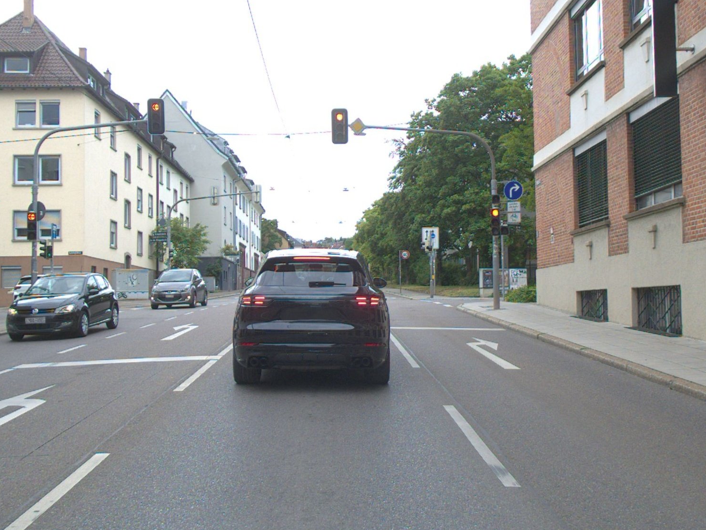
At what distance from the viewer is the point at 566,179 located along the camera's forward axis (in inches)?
853

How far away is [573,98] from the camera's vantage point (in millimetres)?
20933

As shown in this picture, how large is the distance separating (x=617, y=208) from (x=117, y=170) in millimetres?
37089

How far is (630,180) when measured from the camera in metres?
17.1

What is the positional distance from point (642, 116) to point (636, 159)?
0.96 m

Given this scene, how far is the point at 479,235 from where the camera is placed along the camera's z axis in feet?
153

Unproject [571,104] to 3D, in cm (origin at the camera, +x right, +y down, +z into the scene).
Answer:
(599, -419, 2101)

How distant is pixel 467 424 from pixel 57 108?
42.8 meters

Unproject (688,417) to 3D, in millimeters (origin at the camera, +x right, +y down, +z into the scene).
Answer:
(3431, 1482, 7866)

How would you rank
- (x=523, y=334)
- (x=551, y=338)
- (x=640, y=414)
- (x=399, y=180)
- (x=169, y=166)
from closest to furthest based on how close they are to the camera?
(x=640, y=414), (x=551, y=338), (x=523, y=334), (x=399, y=180), (x=169, y=166)

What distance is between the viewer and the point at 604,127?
737 inches

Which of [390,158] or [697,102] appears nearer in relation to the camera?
[697,102]

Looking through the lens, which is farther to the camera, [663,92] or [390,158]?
[390,158]

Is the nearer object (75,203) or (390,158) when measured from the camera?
(75,203)

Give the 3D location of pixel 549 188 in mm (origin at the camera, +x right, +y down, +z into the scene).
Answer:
(6001, -2219, 23452)

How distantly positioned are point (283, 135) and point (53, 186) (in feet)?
52.9

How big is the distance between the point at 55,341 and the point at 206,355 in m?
5.93

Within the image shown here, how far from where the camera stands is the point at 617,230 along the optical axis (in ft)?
58.9

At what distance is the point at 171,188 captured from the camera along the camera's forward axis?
64.4 metres

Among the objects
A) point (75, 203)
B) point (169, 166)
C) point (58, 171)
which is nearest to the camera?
point (75, 203)

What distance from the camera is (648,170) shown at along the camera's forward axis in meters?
16.6

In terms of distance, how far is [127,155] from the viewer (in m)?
50.6

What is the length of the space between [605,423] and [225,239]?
69.5 m
